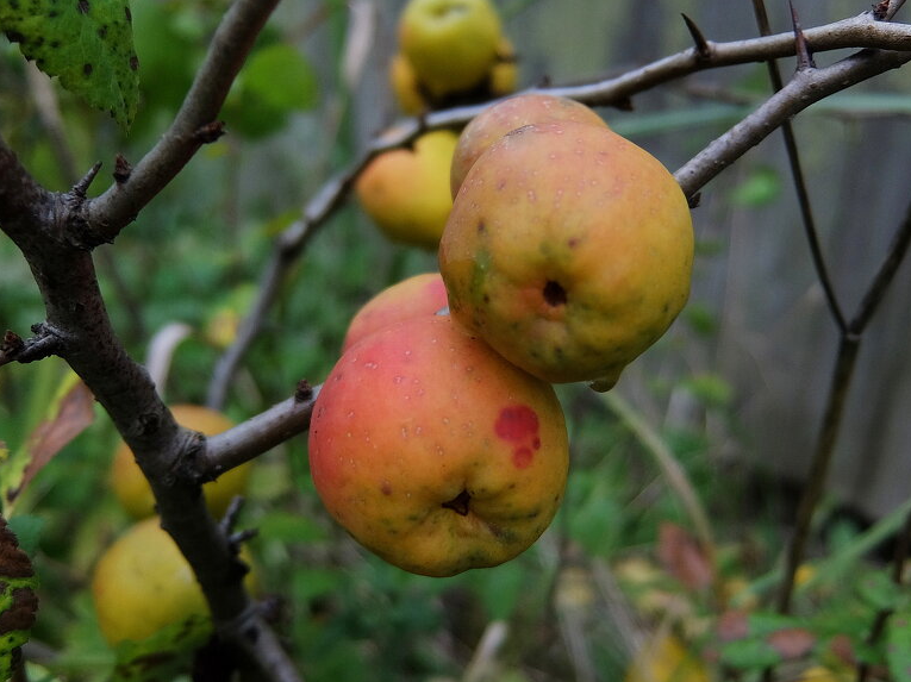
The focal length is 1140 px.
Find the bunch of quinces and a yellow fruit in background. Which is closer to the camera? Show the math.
Bunch of quinces: at (499, 338), depth ≈ 21.0 cm
Yellow fruit in background: at (144, 584), depth ≈ 33.3 cm
Compare the depths: 21.0 < 33.3
Closer: bunch of quinces
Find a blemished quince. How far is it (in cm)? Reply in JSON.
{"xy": [567, 251], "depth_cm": 19.8}
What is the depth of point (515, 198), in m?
0.202
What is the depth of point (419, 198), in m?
0.439
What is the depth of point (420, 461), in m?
0.209
